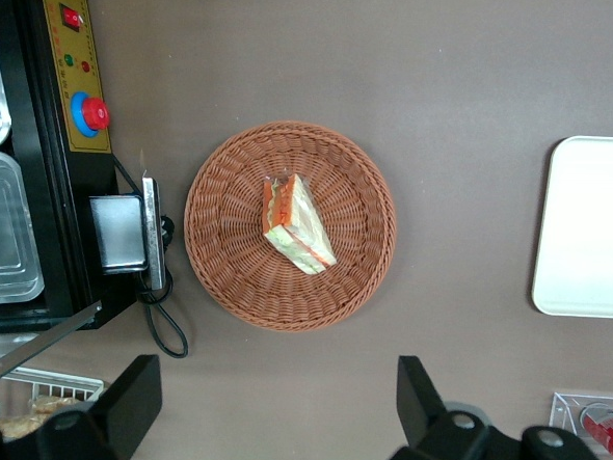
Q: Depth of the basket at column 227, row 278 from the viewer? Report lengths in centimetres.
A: About 59.6 cm.
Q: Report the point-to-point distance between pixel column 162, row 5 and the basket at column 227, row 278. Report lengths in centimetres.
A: About 39.8 cm.
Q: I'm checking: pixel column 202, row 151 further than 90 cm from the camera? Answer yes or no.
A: No.
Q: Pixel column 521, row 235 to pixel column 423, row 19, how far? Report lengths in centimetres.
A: About 33.9 cm.
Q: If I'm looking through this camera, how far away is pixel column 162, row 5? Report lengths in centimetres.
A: About 56.7 cm.
